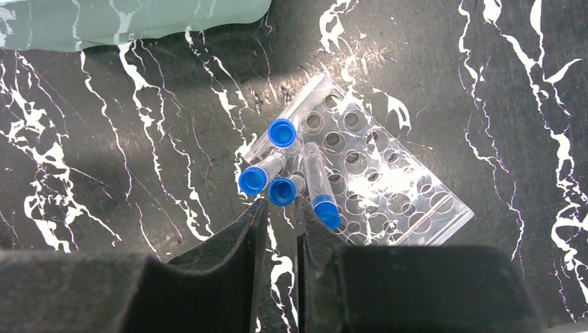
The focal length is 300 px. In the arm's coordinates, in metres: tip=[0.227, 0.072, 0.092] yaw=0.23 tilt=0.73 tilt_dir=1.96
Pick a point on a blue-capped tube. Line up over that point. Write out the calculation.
Blue-capped tube: pixel (258, 175)
Where the gripper would land: (296, 176)
Gap right in the picture ≈ -0.010 m
Gap up in the picture ≈ 0.016 m
Picture right, in the arm's axes = (cos(yaw), sin(yaw)) = (cos(0.23), sin(0.23)) = (0.974, 0.228)
Picture up, in the arm's axes = (-sin(yaw), cos(yaw)) = (-0.228, 0.974)
Move = gap right × picture right + gap up × picture up = -0.010 × (0.974, 0.228) + 0.016 × (-0.228, 0.974) = (-0.013, 0.013) m
Goal = tip + move = (0.227, 0.072) + (-0.013, 0.013) = (0.214, 0.085) m
Distance to move = √((-0.013)² + 0.013²) = 0.018 m
Lined up before moving (within 0.02 m)? 0.018 < 0.02, so yes
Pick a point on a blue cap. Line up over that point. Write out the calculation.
Blue cap: pixel (282, 130)
Where the gripper would land: (296, 176)
Gap right in the picture ≈ 0.003 m
Gap up in the picture ≈ 0.037 m
Picture right, in the arm's axes = (cos(yaw), sin(yaw)) = (cos(0.23), sin(0.23)) = (0.974, 0.228)
Picture up, in the arm's axes = (-sin(yaw), cos(yaw)) = (-0.228, 0.974)
Move = gap right × picture right + gap up × picture up = 0.003 × (0.974, 0.228) + 0.037 × (-0.228, 0.974) = (-0.006, 0.037) m
Goal = tip + move = (0.227, 0.072) + (-0.006, 0.037) = (0.221, 0.109) m
Distance to move = √((-0.006)² + 0.037²) = 0.037 m
Lined up before moving (within 0.02 m)? 0.037 ≥ 0.02, so no
